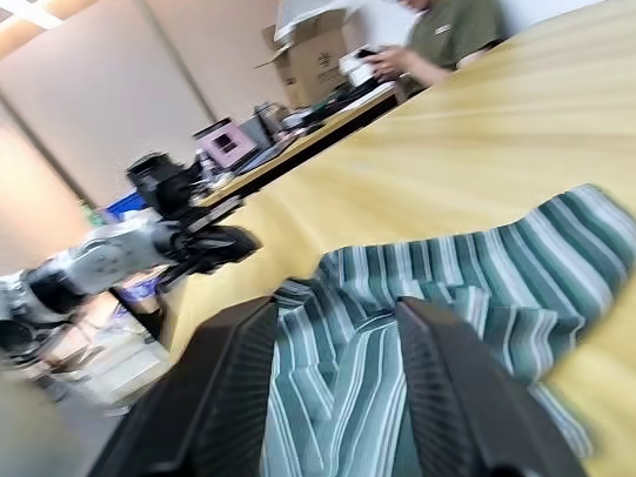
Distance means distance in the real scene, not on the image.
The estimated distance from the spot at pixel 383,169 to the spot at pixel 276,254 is 21.5 centimetres.
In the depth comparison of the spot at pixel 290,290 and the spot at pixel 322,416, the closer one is the spot at pixel 322,416.
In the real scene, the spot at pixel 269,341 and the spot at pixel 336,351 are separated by 17.6 centimetres, point to point.
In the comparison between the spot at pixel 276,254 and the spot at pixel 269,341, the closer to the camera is the spot at pixel 269,341.
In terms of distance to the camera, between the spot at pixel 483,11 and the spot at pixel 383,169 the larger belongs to the spot at pixel 483,11.
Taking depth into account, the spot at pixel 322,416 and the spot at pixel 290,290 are 15.0 centimetres apart.
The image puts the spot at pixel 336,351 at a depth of 25.3 centimetres.
